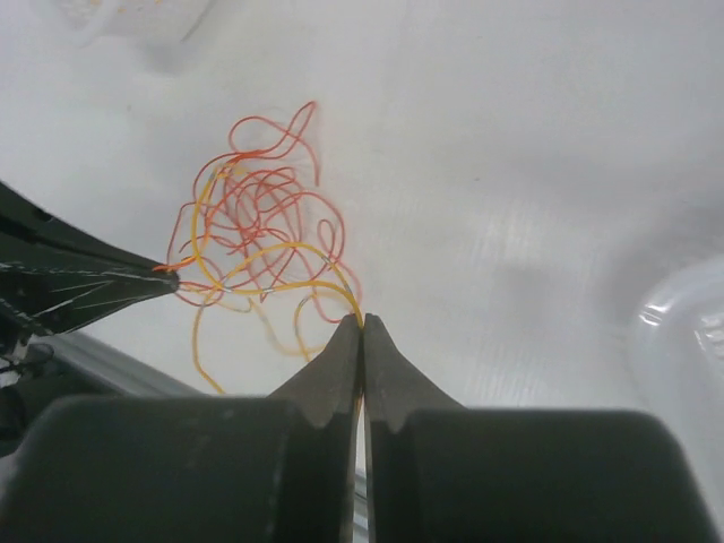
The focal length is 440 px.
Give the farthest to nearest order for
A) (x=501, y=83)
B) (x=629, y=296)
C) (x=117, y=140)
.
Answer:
1. (x=117, y=140)
2. (x=501, y=83)
3. (x=629, y=296)

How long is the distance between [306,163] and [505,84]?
17.2 centimetres

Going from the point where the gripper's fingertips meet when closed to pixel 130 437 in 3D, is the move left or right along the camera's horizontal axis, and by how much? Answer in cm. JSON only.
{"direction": "left", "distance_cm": 1.6}

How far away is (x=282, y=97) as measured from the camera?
0.393m

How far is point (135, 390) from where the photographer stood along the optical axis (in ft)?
1.624

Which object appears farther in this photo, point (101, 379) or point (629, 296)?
point (101, 379)

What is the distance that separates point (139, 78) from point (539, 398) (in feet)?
1.616

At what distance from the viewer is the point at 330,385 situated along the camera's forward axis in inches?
3.37

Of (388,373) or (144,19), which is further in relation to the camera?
(144,19)

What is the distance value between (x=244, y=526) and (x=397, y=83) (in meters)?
0.362

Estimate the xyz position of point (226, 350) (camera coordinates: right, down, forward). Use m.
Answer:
(-0.140, 0.083, 0.435)

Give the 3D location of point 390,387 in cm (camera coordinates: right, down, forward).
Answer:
(0.4, 2.3, 8.4)

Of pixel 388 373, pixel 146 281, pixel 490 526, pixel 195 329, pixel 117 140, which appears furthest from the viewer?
pixel 117 140

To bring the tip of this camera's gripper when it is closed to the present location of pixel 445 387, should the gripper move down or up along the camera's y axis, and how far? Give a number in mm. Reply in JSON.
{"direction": "down", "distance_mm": 78}

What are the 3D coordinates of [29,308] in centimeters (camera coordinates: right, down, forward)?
(-18.9, 2.4, 24.2)

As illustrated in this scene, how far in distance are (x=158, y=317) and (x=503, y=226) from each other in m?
0.368

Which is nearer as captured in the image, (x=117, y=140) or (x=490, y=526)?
(x=490, y=526)

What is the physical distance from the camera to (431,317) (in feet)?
1.143

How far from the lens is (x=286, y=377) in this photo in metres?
0.407

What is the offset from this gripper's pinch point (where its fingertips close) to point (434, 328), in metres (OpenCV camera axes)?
(0.054, 0.032, 0.198)

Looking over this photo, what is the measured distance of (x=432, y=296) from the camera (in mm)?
347

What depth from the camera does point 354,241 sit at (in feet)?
1.220

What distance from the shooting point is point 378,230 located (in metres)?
0.363

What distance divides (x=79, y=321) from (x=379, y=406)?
0.263m

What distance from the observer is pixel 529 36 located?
311 millimetres

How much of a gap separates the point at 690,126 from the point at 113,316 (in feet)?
1.854

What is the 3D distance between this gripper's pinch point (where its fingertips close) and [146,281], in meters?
0.175
